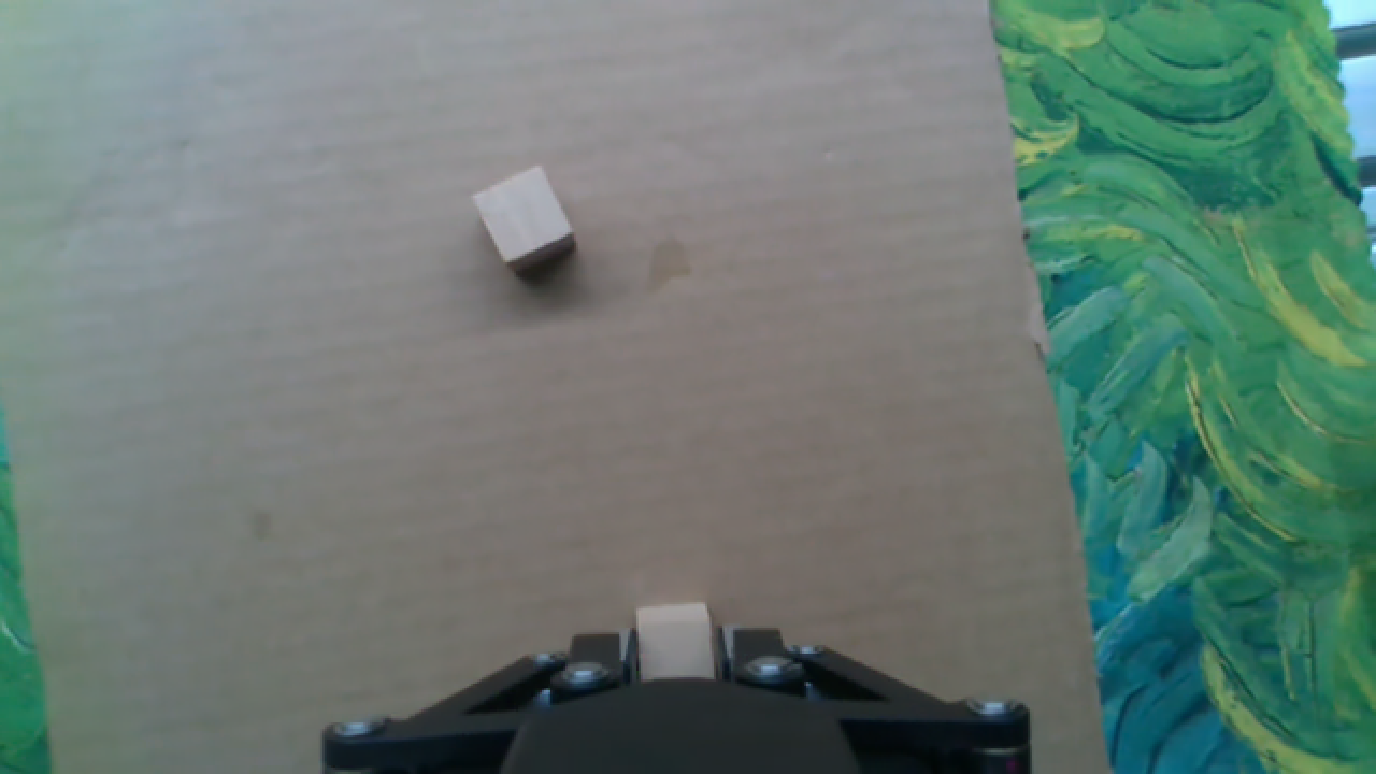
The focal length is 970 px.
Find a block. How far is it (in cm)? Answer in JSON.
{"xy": [519, 205], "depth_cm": 25.3}
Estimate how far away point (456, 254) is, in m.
0.270
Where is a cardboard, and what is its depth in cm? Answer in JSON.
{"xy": [383, 459], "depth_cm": 26.8}
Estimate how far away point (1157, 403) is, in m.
0.288
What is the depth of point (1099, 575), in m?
0.287
